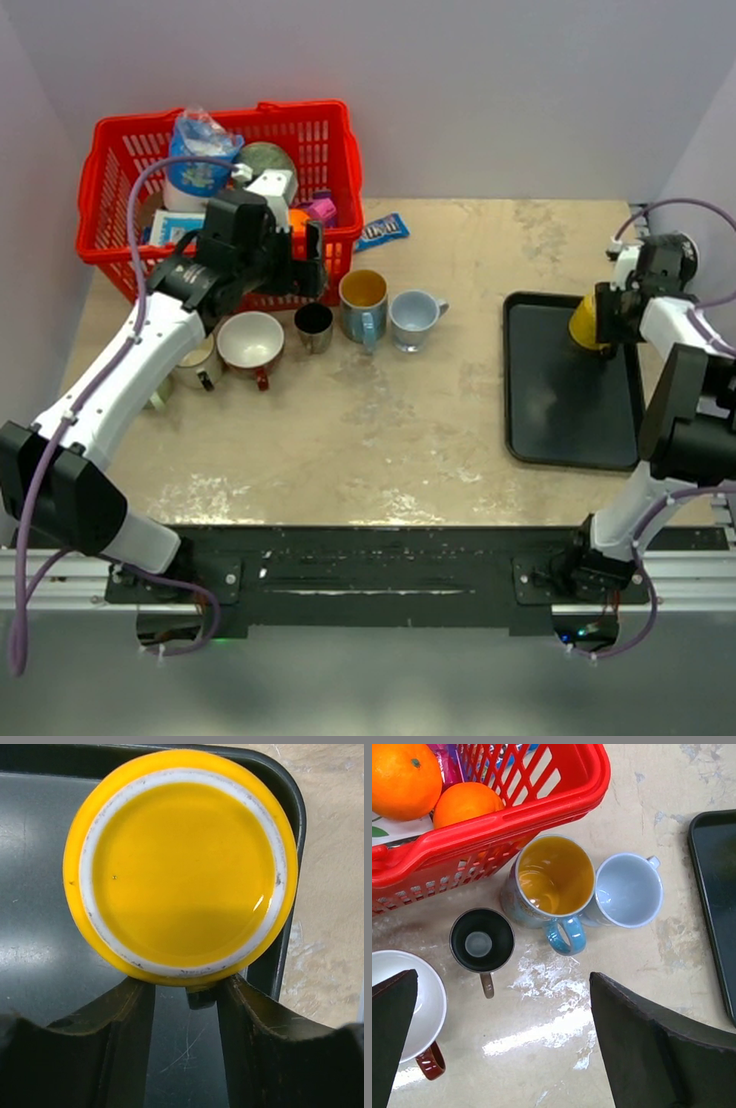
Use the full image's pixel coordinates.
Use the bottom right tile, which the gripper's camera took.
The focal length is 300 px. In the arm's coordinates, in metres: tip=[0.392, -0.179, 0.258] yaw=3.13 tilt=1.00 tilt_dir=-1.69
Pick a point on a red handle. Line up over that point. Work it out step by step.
Red handle: at (431, 1062)
Going straight down, the gripper lands at: (483, 974)
Error right in the image ≈ -0.049 m
Error up in the image ≈ -0.089 m
Image right, in the arm's axes = (cos(yaw), sin(yaw)) = (cos(3.13), sin(3.13)) = (-1.000, 0.012)
Image up, in the arm's axes = (-sin(yaw), cos(yaw)) = (-0.012, -1.000)
Move = error right * image right + error up * image up = -0.049 * (-1.000, 0.012) + (-0.089) * (-0.012, -1.000) = (0.050, 0.088) m
New position = tip + move = (0.392, -0.179) + (0.050, 0.088) = (0.442, -0.091) m
Length of the move = sqrt(0.050^2 + 0.088^2) = 0.101 m
Lined up to begin with (within 0.02 m)? 0.101 >= 0.02, so no
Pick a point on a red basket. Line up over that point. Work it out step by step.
Red basket: at (461, 835)
Going straight down, the gripper lands at: (483, 974)
Error right in the image ≈ -0.023 m
Error up in the image ≈ 0.071 m
Image right, in the arm's axes = (cos(yaw), sin(yaw)) = (cos(3.13), sin(3.13)) = (-1.000, 0.012)
Image up, in the arm's axes = (-sin(yaw), cos(yaw)) = (-0.012, -1.000)
Move = error right * image right + error up * image up = -0.023 * (-1.000, 0.012) + 0.071 * (-0.012, -1.000) = (0.022, -0.071) m
New position = tip + move = (0.392, -0.179) + (0.022, -0.071) = (0.414, -0.250) m
Length of the move = sqrt(0.022^2 + (-0.071)^2) = 0.074 m
Lined up to begin with (within 0.02 m)? 0.074 >= 0.02, so no
